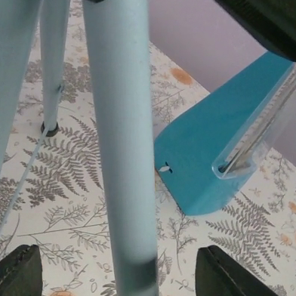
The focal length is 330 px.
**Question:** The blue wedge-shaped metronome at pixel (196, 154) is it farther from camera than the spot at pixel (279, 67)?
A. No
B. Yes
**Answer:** B

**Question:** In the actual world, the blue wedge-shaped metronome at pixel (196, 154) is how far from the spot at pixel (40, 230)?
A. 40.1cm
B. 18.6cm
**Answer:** B

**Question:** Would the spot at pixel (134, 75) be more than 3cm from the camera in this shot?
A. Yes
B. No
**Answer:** A

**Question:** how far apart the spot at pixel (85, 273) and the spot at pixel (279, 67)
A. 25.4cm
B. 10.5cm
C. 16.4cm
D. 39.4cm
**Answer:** A

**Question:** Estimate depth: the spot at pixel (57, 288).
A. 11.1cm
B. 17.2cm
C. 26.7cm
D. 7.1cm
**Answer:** C

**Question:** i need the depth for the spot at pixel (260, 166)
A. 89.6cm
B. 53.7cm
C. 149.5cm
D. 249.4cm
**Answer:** B

